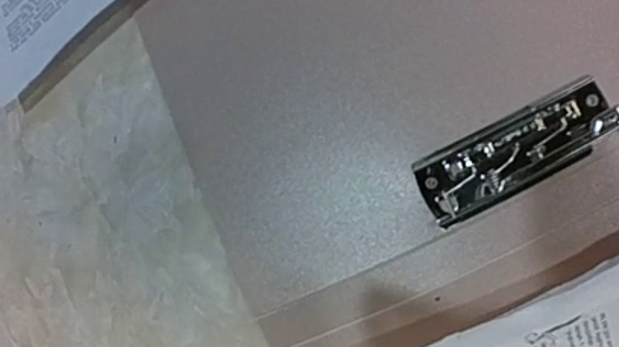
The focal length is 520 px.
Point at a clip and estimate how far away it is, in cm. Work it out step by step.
Position in the image: (518, 162)
Opposite edges: (503, 116), (536, 182)
Apparent size = √((536 − 503)² + (182 − 116)²) = 74 px
Real size ≈ 3.4 cm
Distance = focal length × real size ÷ apparent size = 520 × 3.4 ÷ 74 = 23.9 cm
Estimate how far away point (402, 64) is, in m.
0.242
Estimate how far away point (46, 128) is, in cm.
30.7
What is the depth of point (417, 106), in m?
0.239
